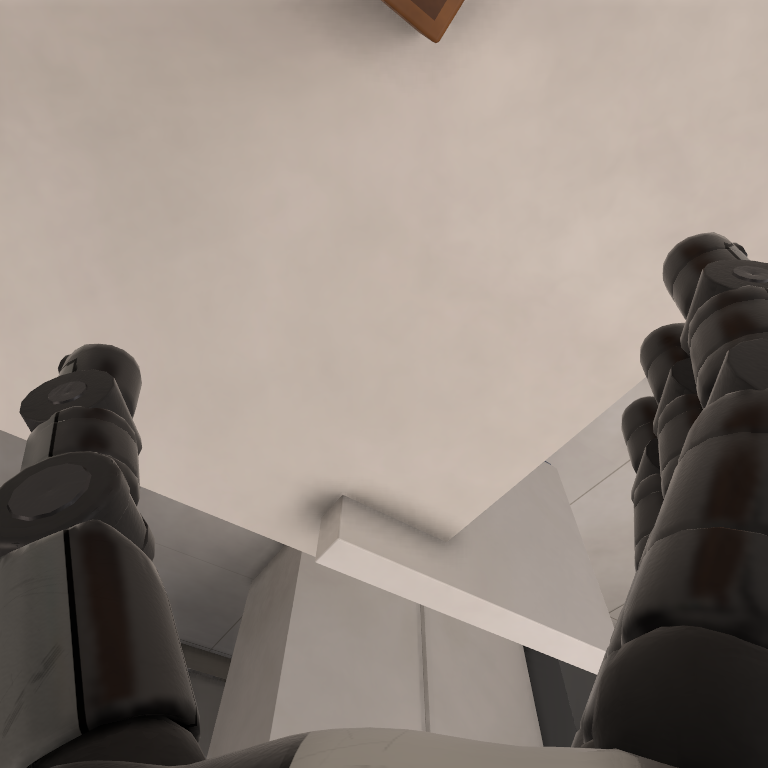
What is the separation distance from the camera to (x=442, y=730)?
1486mm

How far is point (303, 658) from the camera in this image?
139.4cm

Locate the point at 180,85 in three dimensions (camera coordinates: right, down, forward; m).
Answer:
(-0.136, -0.200, 0.341)

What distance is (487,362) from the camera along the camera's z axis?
46.7cm

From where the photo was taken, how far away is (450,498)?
576 mm

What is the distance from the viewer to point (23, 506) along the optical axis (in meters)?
0.084

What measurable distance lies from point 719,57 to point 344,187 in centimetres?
25.8

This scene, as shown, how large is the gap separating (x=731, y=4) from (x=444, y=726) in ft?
5.634

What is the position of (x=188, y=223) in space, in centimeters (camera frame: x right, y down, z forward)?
(-15.2, -12.5, 39.6)

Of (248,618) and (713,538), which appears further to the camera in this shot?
(248,618)

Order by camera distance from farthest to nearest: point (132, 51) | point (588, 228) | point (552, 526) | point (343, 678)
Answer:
point (343, 678)
point (552, 526)
point (588, 228)
point (132, 51)

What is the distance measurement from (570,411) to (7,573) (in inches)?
19.16

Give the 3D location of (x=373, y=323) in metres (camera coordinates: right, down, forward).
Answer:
(-0.009, -0.053, 0.445)

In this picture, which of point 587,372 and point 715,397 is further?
point 587,372

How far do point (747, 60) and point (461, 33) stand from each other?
18.6cm

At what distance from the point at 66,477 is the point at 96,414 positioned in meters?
0.022

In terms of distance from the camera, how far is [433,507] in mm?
585

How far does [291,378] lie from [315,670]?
1207 mm

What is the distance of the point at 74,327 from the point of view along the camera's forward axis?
45.2cm

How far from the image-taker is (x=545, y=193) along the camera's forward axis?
37.9 cm

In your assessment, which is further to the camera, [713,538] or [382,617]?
[382,617]

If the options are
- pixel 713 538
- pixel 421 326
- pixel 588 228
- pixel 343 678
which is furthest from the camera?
pixel 343 678

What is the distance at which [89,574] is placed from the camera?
73 millimetres
